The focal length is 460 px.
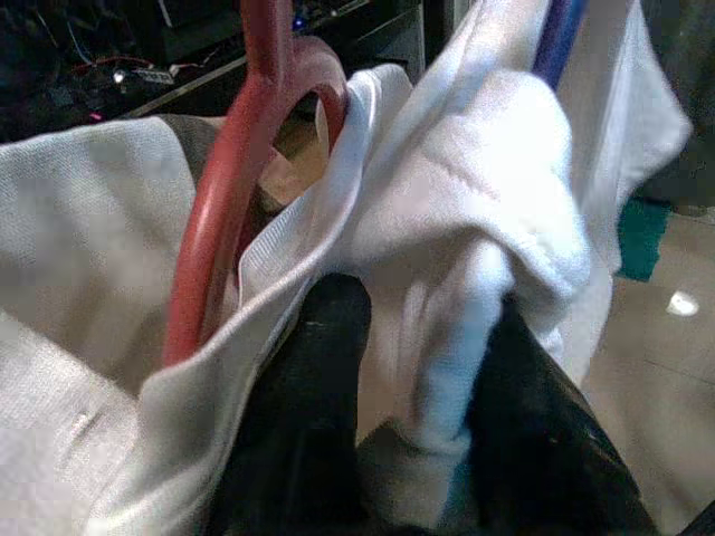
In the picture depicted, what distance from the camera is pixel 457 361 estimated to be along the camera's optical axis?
0.07 metres

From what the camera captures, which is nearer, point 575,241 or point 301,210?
point 575,241

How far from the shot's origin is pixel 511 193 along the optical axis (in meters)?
0.07

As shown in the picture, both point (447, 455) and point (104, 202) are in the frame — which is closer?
point (447, 455)

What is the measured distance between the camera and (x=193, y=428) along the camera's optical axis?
5.7cm

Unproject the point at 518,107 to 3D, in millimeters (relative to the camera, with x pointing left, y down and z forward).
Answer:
(-25, -25, 73)

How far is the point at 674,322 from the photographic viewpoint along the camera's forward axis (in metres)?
1.04

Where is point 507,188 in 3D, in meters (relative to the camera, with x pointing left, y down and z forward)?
(-0.020, -0.011, 0.065)

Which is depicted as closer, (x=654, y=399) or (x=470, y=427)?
(x=470, y=427)

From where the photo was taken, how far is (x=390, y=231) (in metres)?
0.08

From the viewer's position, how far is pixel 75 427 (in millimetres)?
69

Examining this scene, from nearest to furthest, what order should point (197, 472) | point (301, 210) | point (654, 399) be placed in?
point (197, 472) < point (301, 210) < point (654, 399)

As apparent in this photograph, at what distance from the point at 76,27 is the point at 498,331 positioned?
31.11 inches

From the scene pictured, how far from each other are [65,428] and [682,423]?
106.7 cm

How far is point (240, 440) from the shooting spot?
60mm

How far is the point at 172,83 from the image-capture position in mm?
623

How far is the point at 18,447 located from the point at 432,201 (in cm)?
7.2

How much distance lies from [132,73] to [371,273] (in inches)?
27.05

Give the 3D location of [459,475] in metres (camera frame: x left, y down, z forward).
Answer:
(-0.013, 0.029, 0.063)

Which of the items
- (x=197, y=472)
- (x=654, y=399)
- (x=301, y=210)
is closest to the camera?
(x=197, y=472)

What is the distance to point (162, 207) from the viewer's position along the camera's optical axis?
4.94 inches

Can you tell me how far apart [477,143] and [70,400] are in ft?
0.25
